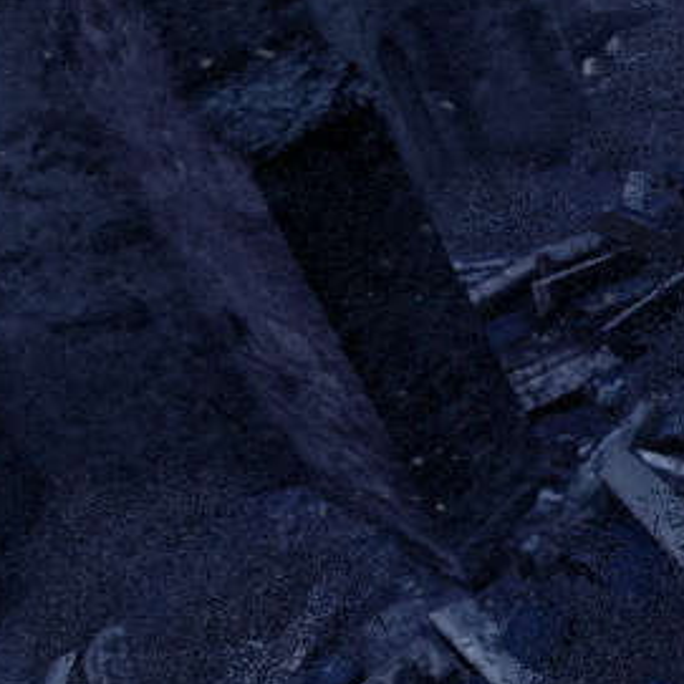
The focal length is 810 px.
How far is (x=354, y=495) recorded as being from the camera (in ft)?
14.2

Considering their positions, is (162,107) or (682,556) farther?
(162,107)

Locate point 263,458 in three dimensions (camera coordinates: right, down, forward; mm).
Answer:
(-467, 648, 5183)

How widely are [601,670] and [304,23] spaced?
2.53 metres

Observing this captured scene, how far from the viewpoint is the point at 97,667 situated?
4.25 m

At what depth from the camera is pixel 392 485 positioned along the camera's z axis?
147 inches

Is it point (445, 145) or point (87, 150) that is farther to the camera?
point (445, 145)

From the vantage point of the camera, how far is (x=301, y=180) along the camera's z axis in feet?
10.0

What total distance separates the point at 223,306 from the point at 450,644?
6.14 feet

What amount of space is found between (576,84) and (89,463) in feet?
17.6

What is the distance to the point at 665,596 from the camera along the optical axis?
3.05 m

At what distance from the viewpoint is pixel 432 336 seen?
342cm

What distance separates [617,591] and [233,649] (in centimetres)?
162

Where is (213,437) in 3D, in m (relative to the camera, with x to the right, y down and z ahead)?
(-0.78, 0.53, 5.22)

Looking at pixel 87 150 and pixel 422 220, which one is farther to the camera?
pixel 87 150

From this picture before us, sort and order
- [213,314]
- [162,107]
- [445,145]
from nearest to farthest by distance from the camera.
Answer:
[162,107] → [213,314] → [445,145]

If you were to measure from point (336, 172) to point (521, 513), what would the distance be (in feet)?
5.66

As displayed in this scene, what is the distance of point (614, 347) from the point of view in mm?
4371

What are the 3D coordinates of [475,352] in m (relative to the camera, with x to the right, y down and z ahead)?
(0.58, 0.02, 3.53)

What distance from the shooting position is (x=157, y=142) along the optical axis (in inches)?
141

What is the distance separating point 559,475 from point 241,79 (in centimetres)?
237

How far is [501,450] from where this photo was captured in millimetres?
3654

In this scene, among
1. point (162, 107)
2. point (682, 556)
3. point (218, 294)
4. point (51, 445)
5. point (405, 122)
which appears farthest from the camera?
point (405, 122)
